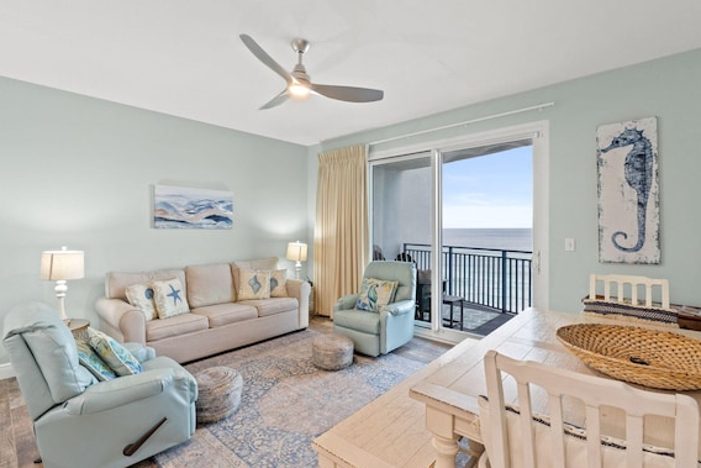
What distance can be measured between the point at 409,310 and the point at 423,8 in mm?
2769

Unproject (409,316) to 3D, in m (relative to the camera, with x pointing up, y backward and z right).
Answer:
(-0.92, -3.74, 0.65)

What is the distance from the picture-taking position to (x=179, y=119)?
4038mm

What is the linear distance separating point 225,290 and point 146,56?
100 inches

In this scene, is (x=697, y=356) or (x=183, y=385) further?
(x=183, y=385)

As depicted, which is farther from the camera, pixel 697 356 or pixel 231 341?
pixel 231 341

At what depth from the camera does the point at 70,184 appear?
331 cm

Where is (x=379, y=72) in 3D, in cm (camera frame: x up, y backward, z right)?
(138, -288, 25)

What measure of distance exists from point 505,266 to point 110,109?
17.1ft

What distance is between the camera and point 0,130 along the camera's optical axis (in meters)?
2.94

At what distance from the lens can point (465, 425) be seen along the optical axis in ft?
3.56

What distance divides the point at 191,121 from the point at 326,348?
3.17m

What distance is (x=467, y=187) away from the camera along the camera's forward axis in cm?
406

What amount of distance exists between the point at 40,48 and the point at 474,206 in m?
4.26

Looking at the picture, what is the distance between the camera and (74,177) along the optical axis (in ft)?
10.9

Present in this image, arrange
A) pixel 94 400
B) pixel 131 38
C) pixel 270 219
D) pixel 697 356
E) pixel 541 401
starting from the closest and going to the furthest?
1. pixel 541 401
2. pixel 697 356
3. pixel 94 400
4. pixel 131 38
5. pixel 270 219

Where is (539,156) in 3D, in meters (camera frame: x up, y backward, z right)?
(0.75, -3.27, 1.83)

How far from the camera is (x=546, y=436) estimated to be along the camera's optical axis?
0.77 m

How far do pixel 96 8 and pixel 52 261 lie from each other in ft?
6.54

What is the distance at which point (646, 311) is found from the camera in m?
2.22

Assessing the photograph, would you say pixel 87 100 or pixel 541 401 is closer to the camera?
pixel 541 401

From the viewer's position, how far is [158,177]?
3.89 metres

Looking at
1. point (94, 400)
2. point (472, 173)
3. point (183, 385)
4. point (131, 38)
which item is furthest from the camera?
point (472, 173)
